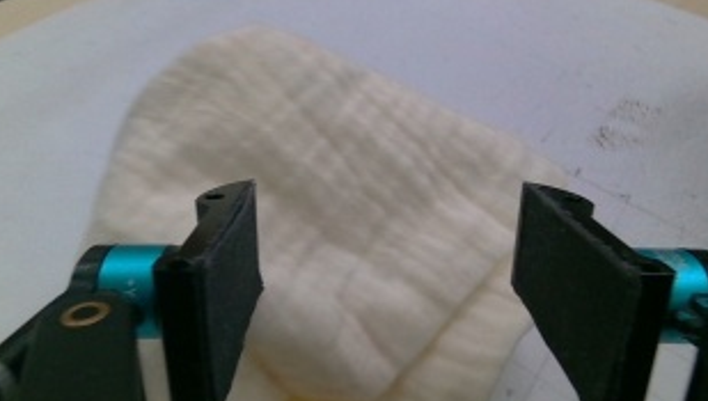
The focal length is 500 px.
- What depth would a depth sensor at the camera report for the surface at (690, 294)?
Options: 7.1 centimetres | 5.0 centimetres
- 7.1 centimetres
- The surface at (667, 193) is how far from the camera?
Options: 37.6 centimetres | 8.4 centimetres | 22.8 centimetres | 13.9 centimetres
- 22.8 centimetres
- the camera and the surface at (601, 207) less than 10 centimetres apart?
Options: No | Yes
- No
